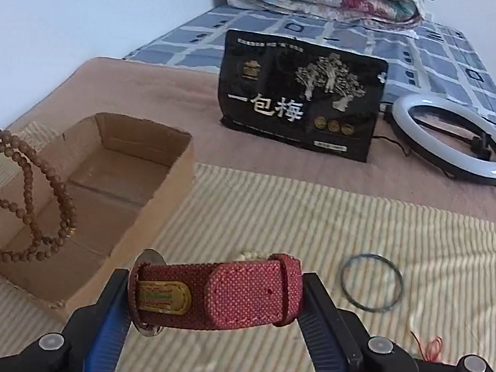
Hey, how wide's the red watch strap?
18 millimetres.
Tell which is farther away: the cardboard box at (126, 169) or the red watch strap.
The cardboard box.
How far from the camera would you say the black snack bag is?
449 millimetres.
